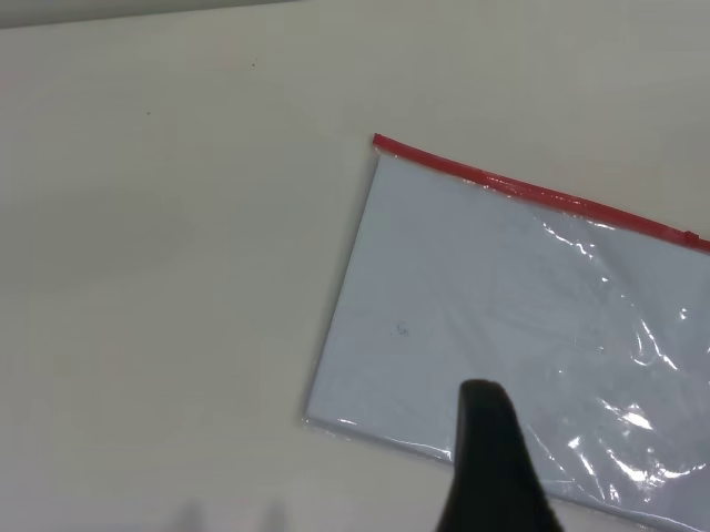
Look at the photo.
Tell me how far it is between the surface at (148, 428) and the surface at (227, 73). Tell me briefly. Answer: About 10.9 in.
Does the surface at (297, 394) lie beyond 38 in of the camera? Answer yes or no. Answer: no
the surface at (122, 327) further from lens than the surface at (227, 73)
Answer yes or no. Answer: no
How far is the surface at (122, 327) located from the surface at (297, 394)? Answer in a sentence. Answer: I'd say 4.8 in.
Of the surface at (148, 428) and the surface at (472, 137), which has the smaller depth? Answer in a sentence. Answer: The surface at (148, 428) is closer to the camera.
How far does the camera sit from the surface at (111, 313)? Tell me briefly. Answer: 17.4 in from the camera.
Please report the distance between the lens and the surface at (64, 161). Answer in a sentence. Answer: The camera is 18.6 in from the surface at (64, 161).
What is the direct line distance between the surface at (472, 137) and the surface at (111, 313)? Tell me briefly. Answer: Close to 12.2 in.
